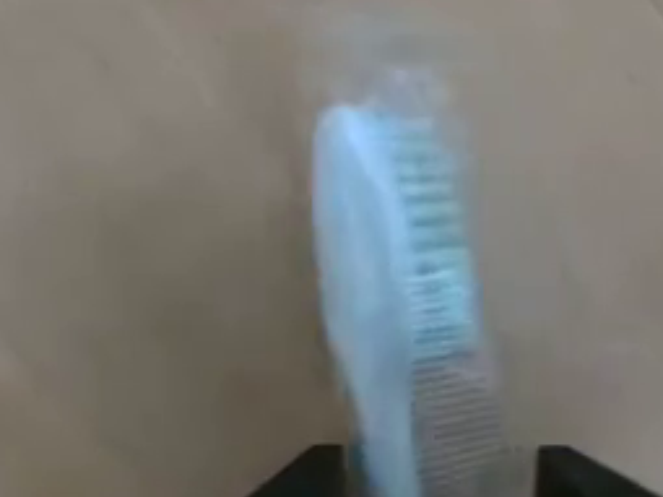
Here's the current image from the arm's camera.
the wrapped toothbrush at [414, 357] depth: 97 millimeters
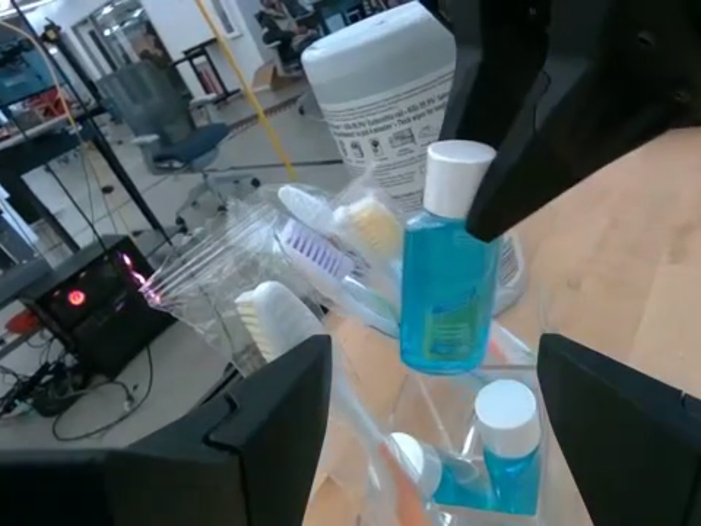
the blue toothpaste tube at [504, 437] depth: 164 millimeters
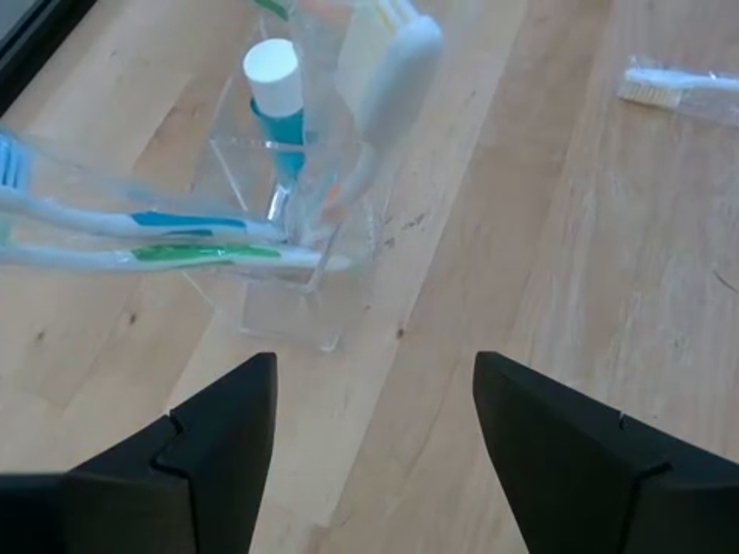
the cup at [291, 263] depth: 206 millimeters
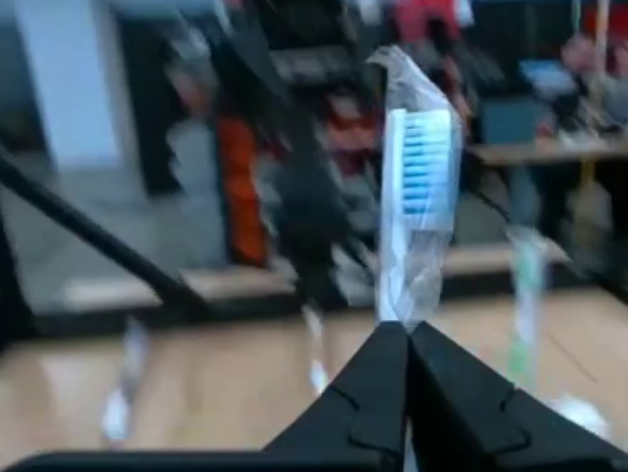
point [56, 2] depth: 4421 millimeters
